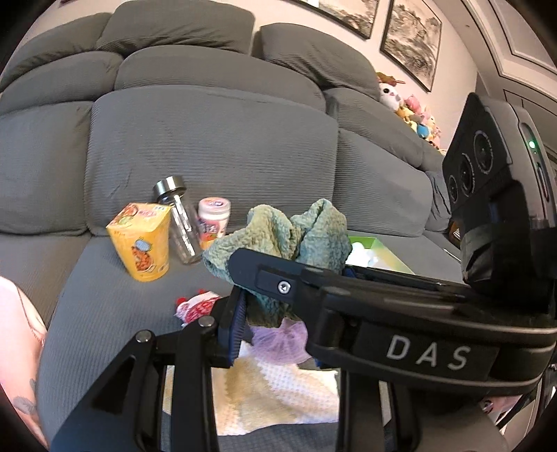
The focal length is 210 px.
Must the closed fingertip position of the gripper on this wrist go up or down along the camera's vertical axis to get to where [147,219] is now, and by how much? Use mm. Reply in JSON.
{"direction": "up", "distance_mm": 48}

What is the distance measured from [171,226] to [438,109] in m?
1.876

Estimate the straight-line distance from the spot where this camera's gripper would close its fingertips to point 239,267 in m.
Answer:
0.041

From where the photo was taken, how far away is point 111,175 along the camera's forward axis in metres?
0.344

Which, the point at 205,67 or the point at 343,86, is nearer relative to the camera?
the point at 205,67

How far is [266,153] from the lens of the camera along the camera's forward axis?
0.468 meters

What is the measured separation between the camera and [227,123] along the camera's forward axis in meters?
0.422

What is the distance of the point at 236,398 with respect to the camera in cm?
17.7

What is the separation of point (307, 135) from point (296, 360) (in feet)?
1.628

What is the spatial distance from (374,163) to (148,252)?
697mm

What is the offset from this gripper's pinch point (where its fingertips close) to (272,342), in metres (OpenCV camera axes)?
(-0.008, 0.105, 0.103)

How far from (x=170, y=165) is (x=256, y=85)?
34.7 centimetres

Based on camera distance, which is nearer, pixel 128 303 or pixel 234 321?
pixel 234 321

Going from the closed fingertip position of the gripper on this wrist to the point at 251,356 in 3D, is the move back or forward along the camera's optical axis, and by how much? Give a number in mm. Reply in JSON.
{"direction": "forward", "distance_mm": 97}

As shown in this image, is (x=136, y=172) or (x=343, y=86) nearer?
(x=136, y=172)

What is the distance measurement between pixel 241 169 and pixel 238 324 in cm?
40.9

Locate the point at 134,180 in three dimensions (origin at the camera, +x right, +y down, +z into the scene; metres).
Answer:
(-0.304, -0.101, 0.368)

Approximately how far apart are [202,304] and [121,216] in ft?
0.648

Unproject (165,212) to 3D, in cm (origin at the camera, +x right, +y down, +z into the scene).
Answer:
(-19.0, -2.6, 32.4)

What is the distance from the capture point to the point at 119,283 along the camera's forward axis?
0.290 metres

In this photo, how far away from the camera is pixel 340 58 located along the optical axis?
0.636 meters

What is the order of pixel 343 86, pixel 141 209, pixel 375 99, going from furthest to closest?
pixel 375 99 > pixel 343 86 > pixel 141 209

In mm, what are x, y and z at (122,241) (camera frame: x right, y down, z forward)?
(-242, 20, 266)

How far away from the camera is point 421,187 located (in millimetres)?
836

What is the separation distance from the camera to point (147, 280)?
315 mm

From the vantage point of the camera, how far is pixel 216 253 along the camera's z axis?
0.352 feet

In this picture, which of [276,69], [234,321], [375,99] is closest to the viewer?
[234,321]
